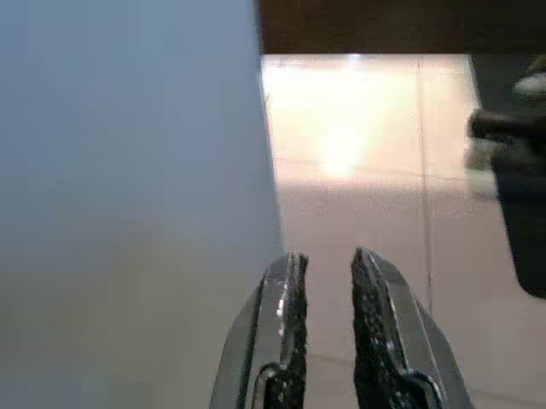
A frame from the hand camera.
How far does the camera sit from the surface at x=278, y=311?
The depth is 7.9 cm.

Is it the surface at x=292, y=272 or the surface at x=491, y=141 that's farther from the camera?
The surface at x=491, y=141, I'd say.

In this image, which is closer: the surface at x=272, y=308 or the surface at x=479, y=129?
That would be the surface at x=272, y=308.

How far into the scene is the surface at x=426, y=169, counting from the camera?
It's about 86.2 cm away.

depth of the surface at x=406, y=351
I'd say 6.8 cm.

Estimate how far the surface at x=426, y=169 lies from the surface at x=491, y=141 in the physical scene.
Best guess: 18.0 cm.

